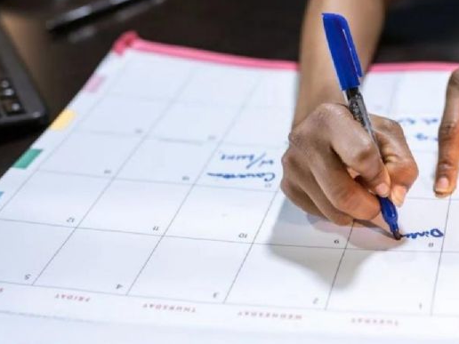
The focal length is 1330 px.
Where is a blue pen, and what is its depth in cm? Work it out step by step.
Pixel: (352, 92)
Edges: (331, 13), (397, 237)
Apparent span = √((397 − 331)² + (237 − 13)²) = 234 px
Real span ≈ 14.4 cm
Distance from the camera = focal length × real span / apparent span = 1330 × 14.4 / 234 = 81.8 cm
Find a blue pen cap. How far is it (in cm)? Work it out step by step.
Pixel: (342, 50)
Edges: (330, 12), (353, 86)
Apparent span = √((353 − 330)² + (86 − 12)²) = 77 px
Real span ≈ 4.8 cm
Distance from the camera = focal length × real span / apparent span = 1330 × 4.8 / 77 = 82.9 cm
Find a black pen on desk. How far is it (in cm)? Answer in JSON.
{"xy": [104, 4], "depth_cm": 114.2}
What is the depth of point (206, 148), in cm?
91.1
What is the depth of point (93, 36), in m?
1.10
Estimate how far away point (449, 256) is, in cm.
78.6
